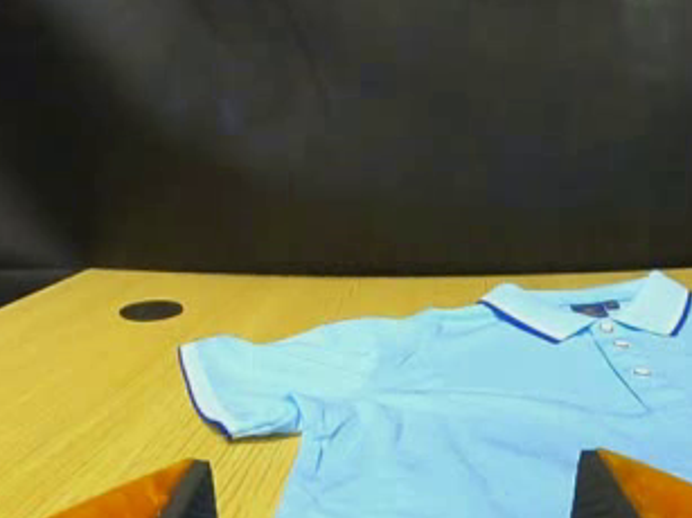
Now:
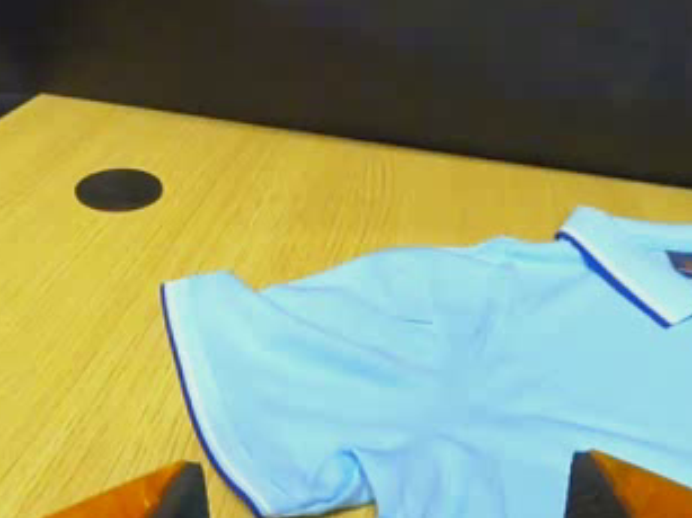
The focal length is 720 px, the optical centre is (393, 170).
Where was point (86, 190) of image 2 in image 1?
[123, 313]
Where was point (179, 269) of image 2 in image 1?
[192, 340]
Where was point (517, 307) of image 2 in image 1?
[437, 341]
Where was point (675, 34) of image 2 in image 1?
[557, 146]
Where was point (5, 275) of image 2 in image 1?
[69, 351]
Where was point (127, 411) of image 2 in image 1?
[150, 404]
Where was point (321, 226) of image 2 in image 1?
[299, 316]
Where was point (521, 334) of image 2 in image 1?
[440, 356]
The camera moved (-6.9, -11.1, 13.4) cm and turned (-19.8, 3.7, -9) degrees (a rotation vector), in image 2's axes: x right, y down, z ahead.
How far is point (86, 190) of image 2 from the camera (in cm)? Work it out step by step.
Match in image 1: (123, 313)
Lens distortion: too large to triangulate
Depth ≈ 40.3 cm
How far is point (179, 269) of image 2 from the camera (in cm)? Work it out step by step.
Match in image 1: (192, 340)
Lens distortion: too large to triangulate
Depth ≈ 34.5 cm
